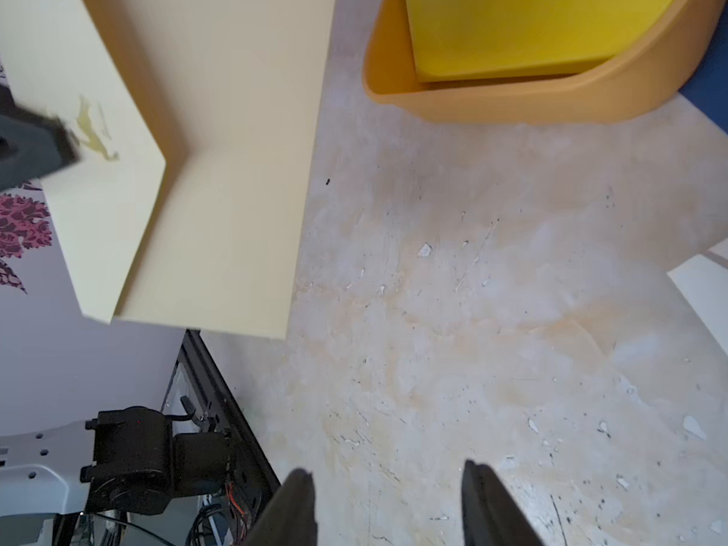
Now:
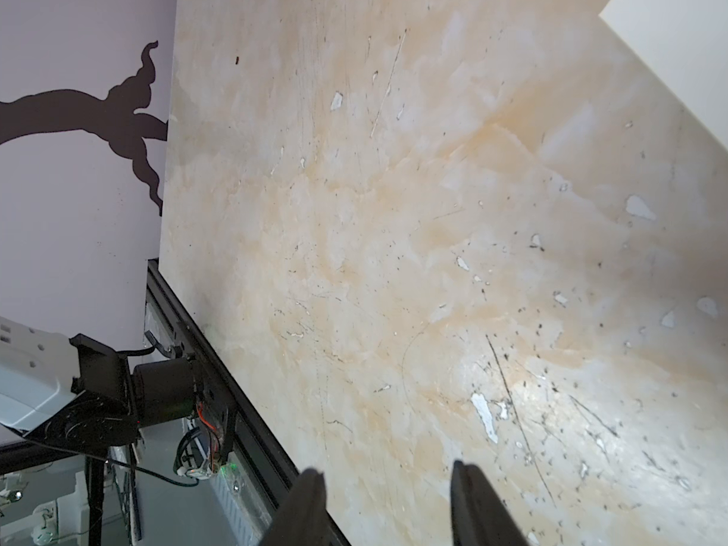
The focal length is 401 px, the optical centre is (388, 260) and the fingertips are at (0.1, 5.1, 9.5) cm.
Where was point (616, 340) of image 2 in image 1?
[671, 532]
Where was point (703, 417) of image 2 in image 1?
out of view
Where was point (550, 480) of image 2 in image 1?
out of view
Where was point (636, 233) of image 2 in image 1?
[691, 446]
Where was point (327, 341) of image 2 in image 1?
[384, 457]
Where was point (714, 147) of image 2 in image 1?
out of view
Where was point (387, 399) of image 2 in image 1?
[443, 530]
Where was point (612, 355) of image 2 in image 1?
[667, 544]
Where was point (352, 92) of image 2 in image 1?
[441, 249]
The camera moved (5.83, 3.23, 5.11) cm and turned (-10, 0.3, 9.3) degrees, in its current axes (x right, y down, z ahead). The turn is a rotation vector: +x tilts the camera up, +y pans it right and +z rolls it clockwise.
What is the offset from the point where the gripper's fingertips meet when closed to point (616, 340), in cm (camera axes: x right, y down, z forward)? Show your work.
In image 1: (671, 532)
Lens distortion: small
Corrected for the turn = (671, 532) rotated by (10, -0.3, -9.3) degrees = (676, 396)
Shift in x = 676 - 616 = 60 px
Pixels from centre = 676 - 388 = 288 px
Depth = (focal length * move right - pixels from centre * move ahead) / shift = (401 * 5.83 - 288 * 5.11) / 60 = (2337.83 - 1471.68) / 60 = 866.15 / 60 = 14.4 cm
Right of the camera: about 8.2 cm
Down from the camera: about 2.7 cm
From the fingertips = (right, down, depth) - fingertips = (8.2, 2.7, 14.4) - (0.1, 5.1, 9.5) = (8.1, -2.4, 4.9) cm
Between the fingers? no
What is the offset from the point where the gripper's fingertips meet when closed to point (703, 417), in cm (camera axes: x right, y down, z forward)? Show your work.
In image 1: out of view, so can't triangulate
Estimated depth: about 12.7 cm
Right of the camera: about 10.0 cm
Down from the camera: about 4.6 cm
From the fingertips = (right, down, depth) - fingertips = (10.0, 4.6, 12.7) - (0.1, 5.1, 9.5) = (9.9, -0.5, 3.2) cm
Between the fingers? no
